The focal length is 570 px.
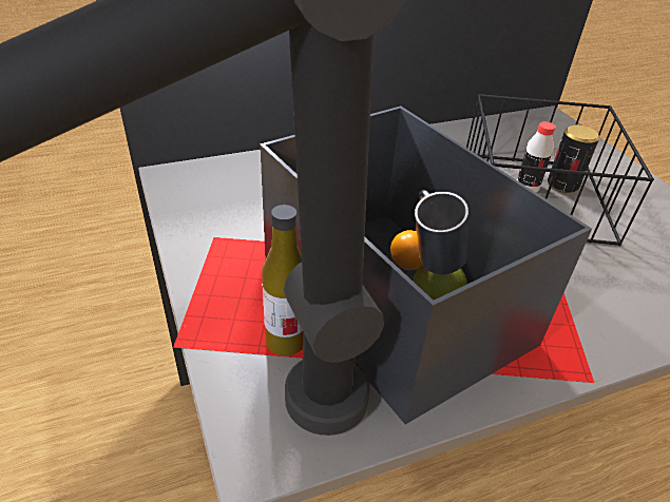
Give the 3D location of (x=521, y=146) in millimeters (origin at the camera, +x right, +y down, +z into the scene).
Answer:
(429, -241, 1311)

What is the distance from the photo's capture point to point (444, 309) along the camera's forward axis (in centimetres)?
60.4

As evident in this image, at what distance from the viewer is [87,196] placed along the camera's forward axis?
7.640ft

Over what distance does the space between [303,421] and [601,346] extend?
0.471 meters

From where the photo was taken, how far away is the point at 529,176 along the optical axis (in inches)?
44.91

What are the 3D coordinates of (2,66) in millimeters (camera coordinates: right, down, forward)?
(-204, -113, 350)

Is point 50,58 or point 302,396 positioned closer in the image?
point 50,58

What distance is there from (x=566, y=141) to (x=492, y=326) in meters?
0.574

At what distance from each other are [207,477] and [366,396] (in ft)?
2.901

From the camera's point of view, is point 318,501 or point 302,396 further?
point 318,501

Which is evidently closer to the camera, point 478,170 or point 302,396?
point 302,396

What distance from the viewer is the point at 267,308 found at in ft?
2.480

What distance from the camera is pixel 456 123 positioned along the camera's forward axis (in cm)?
138.0

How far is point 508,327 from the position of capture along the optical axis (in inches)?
28.81

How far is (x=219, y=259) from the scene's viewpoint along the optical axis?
0.956 m

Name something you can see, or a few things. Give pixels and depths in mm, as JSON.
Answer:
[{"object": "mug", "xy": [441, 244], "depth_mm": 742}, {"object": "bottle", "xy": [537, 156], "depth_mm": 1110}, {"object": "can", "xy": [573, 157], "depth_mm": 1115}]

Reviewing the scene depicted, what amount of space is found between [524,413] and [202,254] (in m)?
0.568

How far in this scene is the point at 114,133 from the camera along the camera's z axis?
2.736 m
